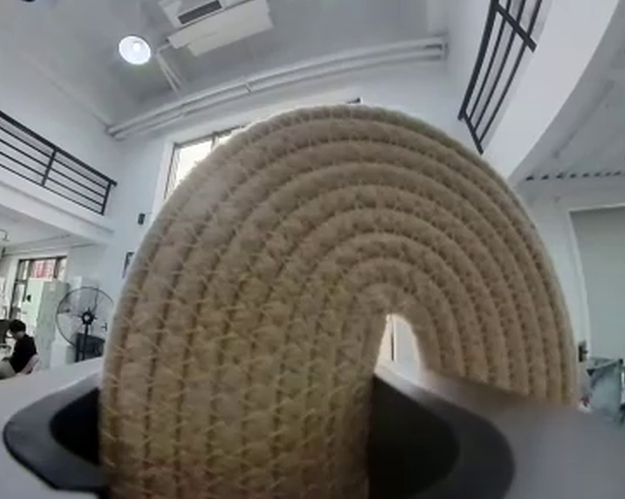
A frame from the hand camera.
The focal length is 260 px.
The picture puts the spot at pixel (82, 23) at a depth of 2.4 m.
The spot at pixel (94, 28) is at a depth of 2.6 m.
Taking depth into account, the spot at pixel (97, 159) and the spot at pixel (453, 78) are 6.2 m apart.
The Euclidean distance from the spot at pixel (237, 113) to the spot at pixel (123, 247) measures 3.0 m.
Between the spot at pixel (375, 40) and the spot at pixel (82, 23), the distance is 5.2 m.
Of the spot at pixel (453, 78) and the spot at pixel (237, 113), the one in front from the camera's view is the spot at pixel (453, 78).
